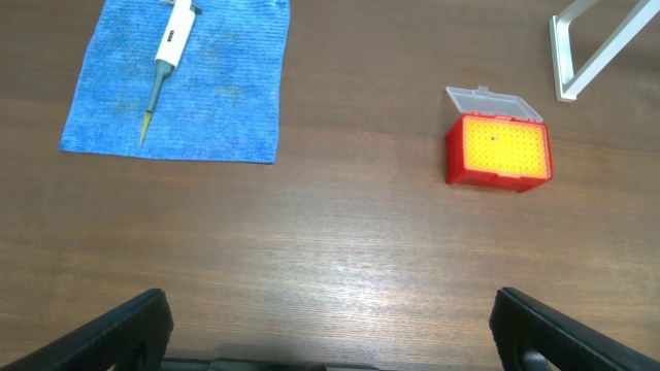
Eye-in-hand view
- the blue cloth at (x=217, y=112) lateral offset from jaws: Left by 182 millimetres
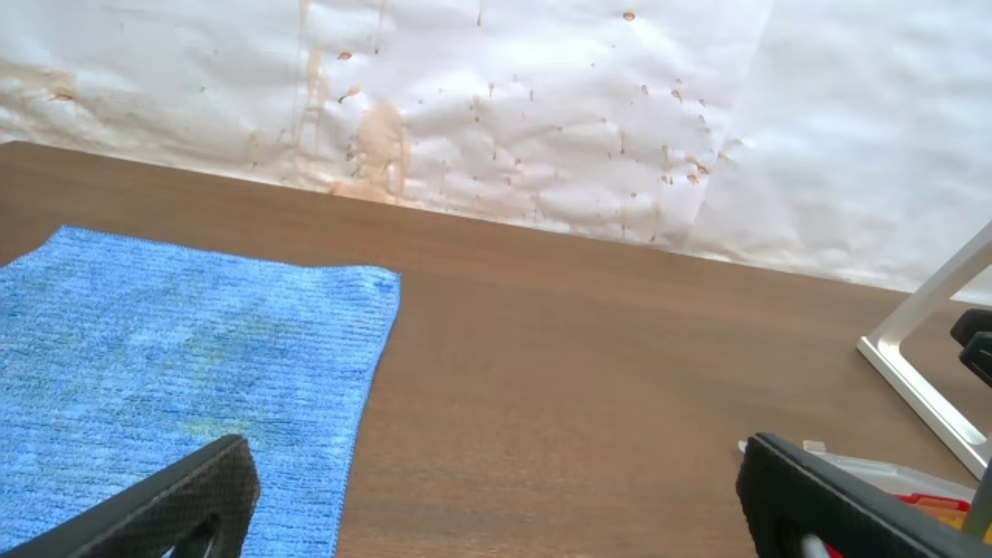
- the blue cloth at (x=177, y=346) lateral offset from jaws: Left by 224 millimetres
